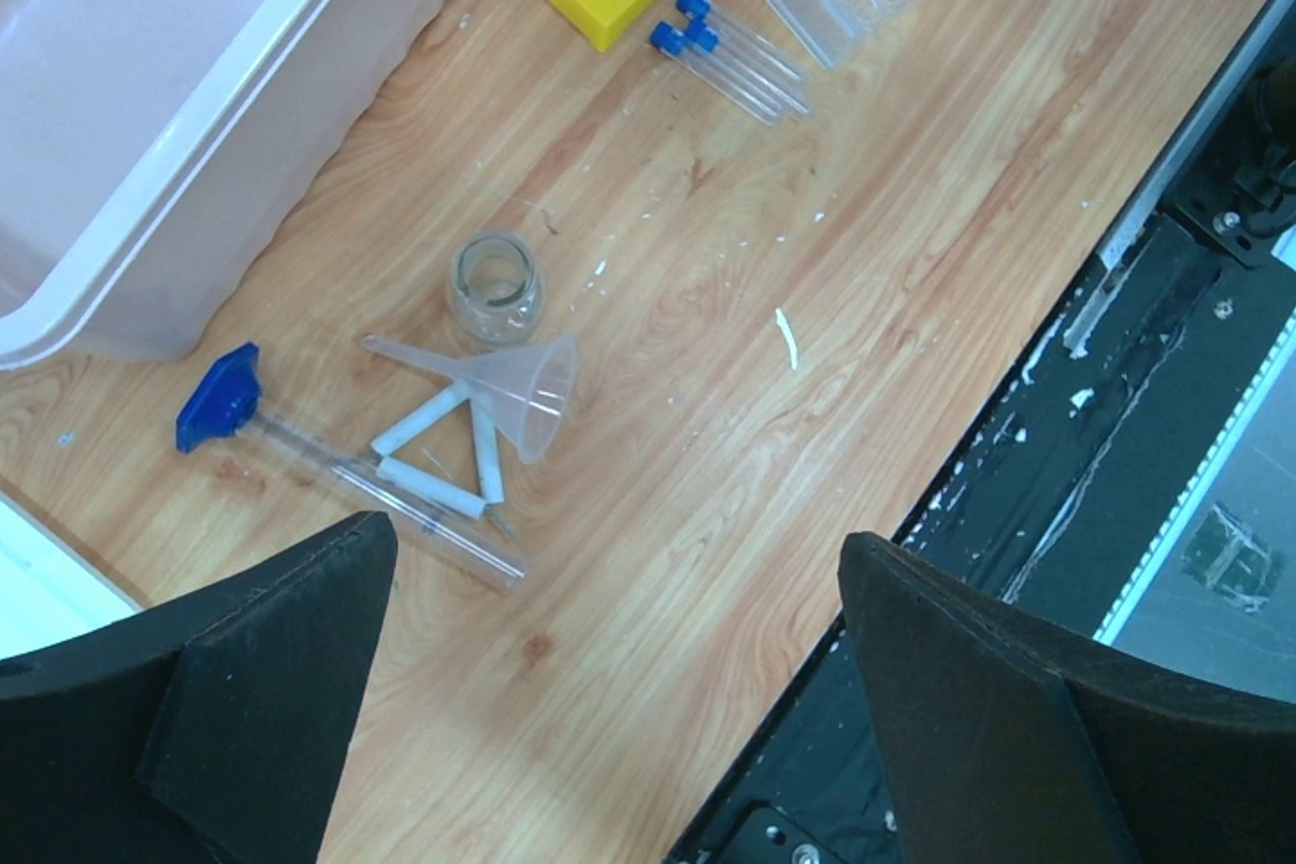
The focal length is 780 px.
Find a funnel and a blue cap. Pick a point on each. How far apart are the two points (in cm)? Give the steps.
Funnel: pixel (521, 378), depth ≈ 36.7 cm
Blue cap: pixel (224, 400), depth ≈ 33.9 cm
Gap across the image ≈ 12.8 cm
Depth gap = 36.7 - 33.9 = 2.8 cm
Distance = √(gap across the image² + depth gap²) = √(12.8² + 2.8²) = 13.1 cm
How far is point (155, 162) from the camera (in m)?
0.24
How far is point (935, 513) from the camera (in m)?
0.42
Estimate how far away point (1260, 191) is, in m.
0.45
